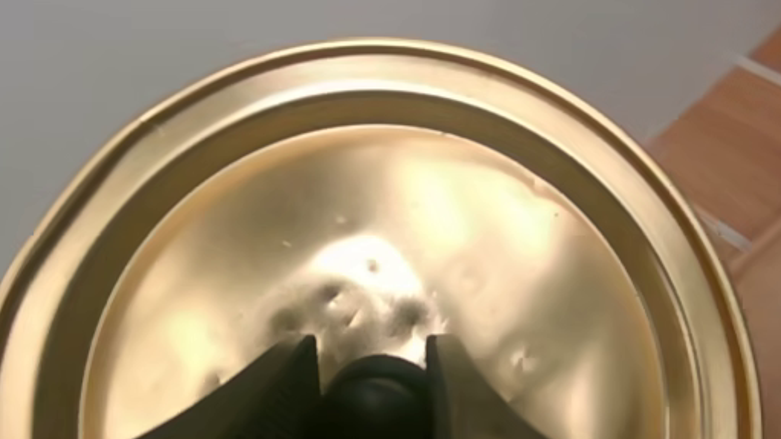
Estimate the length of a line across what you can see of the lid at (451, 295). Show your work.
Real span ≈ 15.9 cm
Opposite edges: (21, 254), (743, 324)
Span in the image = sqrt((743 - 21)^2 + (324 - 254)^2) = 725 px
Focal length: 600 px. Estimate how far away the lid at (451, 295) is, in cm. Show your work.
Distance from the camera = focal length * real span / span in the image = 600 * 15.9 / 725 = 13.2 cm
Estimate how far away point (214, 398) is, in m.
0.090
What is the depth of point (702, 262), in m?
0.134
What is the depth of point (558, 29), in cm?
41.9
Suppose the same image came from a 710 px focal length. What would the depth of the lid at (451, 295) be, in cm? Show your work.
Distance from the camera = focal length * real span / span in the image = 710 * 15.9 / 725 = 15.6 cm
